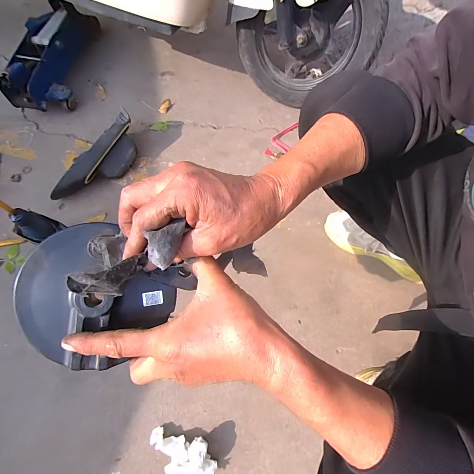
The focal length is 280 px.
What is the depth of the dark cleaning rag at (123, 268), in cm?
21.4
